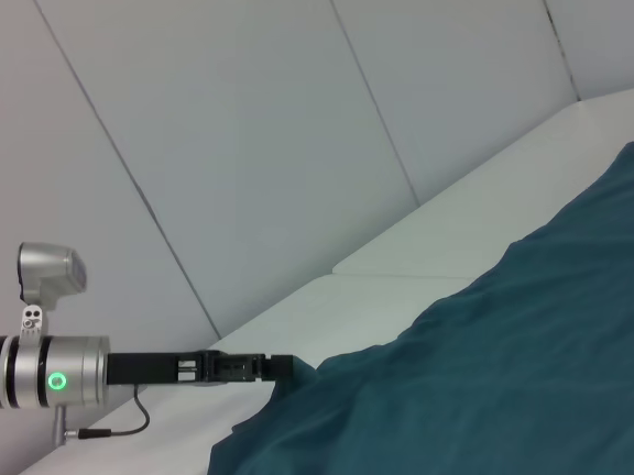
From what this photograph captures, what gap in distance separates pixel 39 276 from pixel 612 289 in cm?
45.0

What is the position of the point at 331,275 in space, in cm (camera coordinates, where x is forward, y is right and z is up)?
(94.2, 2.1, -5.4)

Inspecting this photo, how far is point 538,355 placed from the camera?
0.493 m

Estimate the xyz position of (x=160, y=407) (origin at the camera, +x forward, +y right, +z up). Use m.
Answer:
(0.761, -0.179, -0.194)

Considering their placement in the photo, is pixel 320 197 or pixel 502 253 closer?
pixel 502 253

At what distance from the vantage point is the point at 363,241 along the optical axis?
1.043 metres

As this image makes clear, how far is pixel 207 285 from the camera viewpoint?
3.029ft

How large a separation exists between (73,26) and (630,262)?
2.222 feet

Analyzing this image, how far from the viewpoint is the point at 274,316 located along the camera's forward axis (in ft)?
2.910

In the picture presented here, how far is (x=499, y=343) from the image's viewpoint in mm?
534

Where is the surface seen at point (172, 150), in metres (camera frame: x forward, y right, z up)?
(0.893, -0.193, 0.117)

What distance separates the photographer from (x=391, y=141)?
1065 mm

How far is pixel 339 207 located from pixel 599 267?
0.495m

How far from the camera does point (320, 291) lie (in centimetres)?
89.3

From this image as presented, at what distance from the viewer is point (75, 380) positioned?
50.0 centimetres

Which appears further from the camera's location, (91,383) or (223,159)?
(223,159)

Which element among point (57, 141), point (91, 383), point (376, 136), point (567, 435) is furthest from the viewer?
point (376, 136)

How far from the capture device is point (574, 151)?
943 mm

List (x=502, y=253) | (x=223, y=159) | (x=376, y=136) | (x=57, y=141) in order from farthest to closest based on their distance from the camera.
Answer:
(x=376, y=136) → (x=223, y=159) → (x=57, y=141) → (x=502, y=253)

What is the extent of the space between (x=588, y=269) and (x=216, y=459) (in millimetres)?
355

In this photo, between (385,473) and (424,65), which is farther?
(424,65)

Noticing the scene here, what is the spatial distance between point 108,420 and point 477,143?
73.1 centimetres

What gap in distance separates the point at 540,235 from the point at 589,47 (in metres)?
0.598
